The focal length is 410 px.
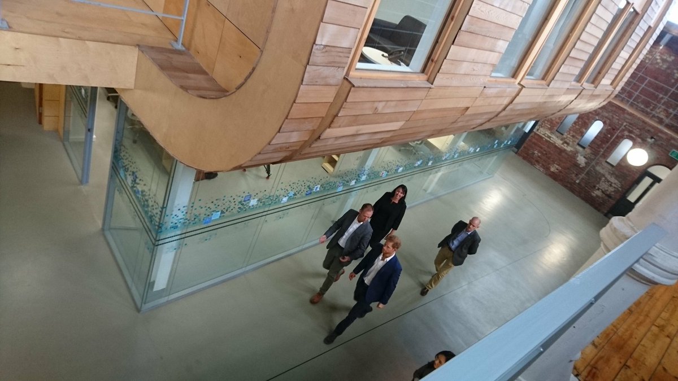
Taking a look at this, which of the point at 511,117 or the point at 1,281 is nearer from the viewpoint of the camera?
the point at 1,281

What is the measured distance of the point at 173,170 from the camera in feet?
13.4

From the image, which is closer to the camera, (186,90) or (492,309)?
(186,90)

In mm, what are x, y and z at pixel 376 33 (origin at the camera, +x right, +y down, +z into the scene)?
(270, -1130, 2932)

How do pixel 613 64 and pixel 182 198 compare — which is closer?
pixel 182 198

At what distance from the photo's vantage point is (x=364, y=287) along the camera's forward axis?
5.06 m

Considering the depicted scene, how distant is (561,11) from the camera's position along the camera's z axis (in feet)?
14.5

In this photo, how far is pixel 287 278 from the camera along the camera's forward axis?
242 inches

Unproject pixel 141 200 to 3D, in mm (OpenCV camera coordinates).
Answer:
(-2248, 116, 4641)

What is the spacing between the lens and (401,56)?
3.37 m

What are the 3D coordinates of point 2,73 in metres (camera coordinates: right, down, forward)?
(-2.23, -0.77, 2.70)

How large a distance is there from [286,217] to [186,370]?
7.55 feet

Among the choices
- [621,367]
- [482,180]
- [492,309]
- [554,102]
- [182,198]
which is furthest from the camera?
[482,180]

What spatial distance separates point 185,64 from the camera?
3.34 m

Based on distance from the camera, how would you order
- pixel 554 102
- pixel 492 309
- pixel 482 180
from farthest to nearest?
pixel 482 180 → pixel 492 309 → pixel 554 102

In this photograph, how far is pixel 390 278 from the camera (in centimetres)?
479

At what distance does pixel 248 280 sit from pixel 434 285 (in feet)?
10.2

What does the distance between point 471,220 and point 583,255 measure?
6.16 metres

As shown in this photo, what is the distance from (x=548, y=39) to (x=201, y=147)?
4.26 meters

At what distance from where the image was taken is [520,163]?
573 inches

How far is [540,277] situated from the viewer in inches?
345

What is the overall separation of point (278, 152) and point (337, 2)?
1127 millimetres

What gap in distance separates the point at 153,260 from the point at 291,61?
3.24m
